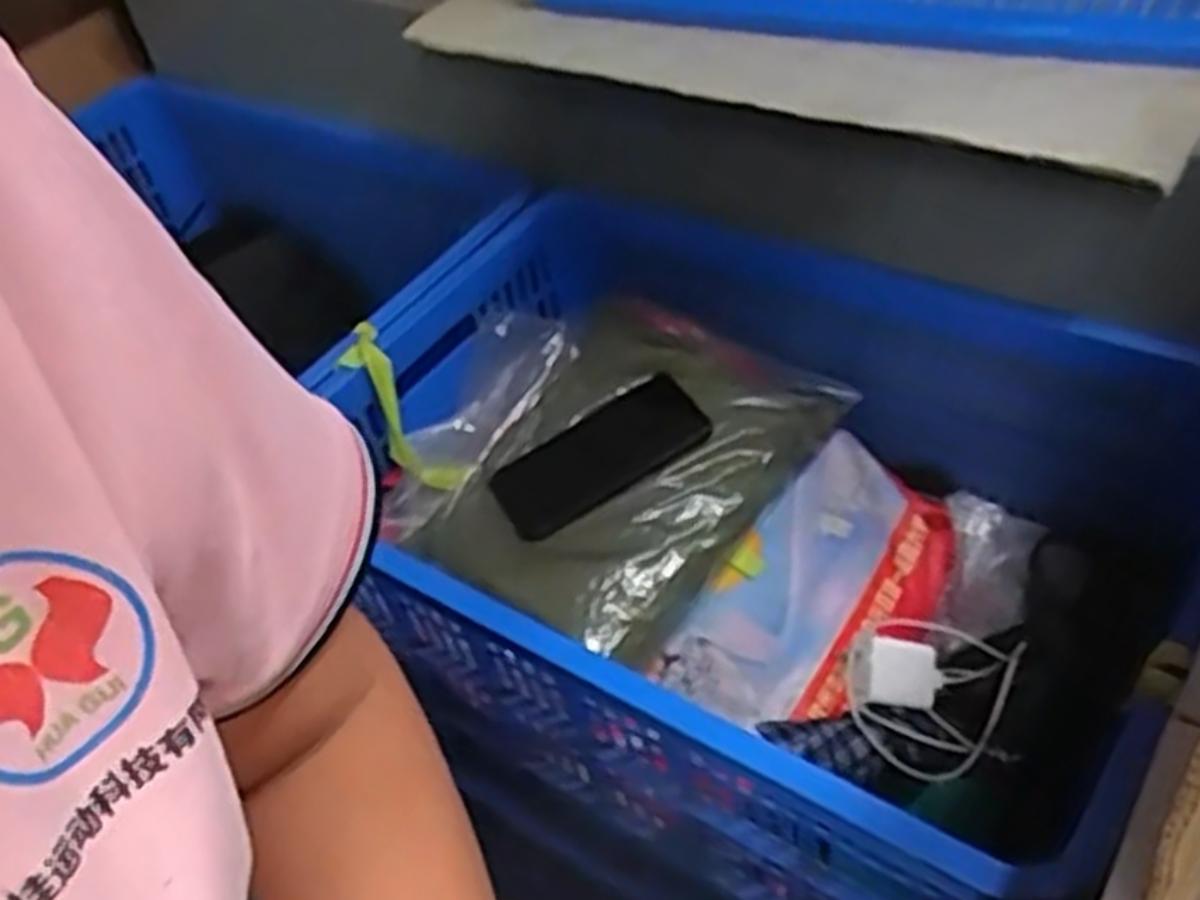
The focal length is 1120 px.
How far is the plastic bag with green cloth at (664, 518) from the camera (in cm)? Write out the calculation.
Opposite edges: (488, 331), (783, 492)
Physical size: about 27.2 cm
Size in the image = sqrt((783 - 488)^2 + (492 - 331)^2) = 336 px
Distance from the camera = focal length * physical size / size in the image = 1120 * 27.2 / 336 = 90.7 cm
